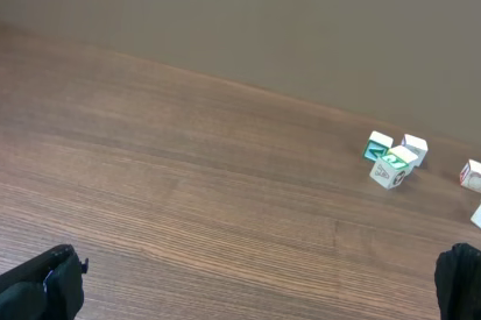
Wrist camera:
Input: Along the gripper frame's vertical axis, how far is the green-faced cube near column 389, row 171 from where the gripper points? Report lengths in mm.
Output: Down 170 mm
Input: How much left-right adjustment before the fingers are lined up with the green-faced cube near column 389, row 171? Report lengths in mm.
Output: Right 149 mm
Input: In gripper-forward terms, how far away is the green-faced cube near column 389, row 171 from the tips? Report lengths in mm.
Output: 314 mm
